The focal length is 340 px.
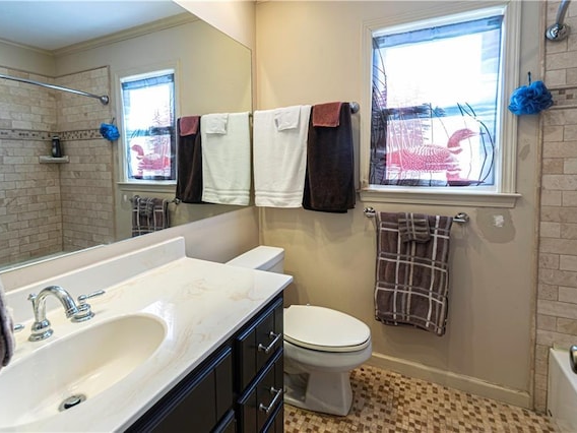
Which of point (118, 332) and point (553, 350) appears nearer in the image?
point (118, 332)

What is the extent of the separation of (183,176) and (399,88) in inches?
49.7

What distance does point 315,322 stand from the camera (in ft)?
5.76

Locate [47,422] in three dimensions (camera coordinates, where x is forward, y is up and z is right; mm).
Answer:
(607, -374, -439)

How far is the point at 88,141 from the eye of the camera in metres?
1.18

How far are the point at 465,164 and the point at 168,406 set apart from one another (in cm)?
174

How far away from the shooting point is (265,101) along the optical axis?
85.5 inches

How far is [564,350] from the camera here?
65.6 inches

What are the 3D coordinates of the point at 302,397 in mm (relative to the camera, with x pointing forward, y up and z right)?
(1818, -974, 72)

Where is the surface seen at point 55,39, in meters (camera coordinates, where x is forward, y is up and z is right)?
(1.07, 0.57, -0.75)

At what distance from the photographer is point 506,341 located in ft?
5.86

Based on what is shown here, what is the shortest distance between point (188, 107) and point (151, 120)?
269 mm

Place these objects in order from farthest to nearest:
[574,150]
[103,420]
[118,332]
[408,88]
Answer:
[408,88] > [574,150] > [118,332] > [103,420]

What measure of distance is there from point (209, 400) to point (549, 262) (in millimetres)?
1672

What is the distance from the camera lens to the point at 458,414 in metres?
1.73

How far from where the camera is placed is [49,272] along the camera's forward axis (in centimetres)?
107

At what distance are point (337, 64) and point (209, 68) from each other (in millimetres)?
720

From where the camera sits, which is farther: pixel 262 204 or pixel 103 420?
pixel 262 204

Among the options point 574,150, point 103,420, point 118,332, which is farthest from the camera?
point 574,150

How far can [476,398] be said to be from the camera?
184cm

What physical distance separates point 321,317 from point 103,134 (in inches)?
52.3

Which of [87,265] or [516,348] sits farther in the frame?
[516,348]

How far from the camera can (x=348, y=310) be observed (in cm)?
212
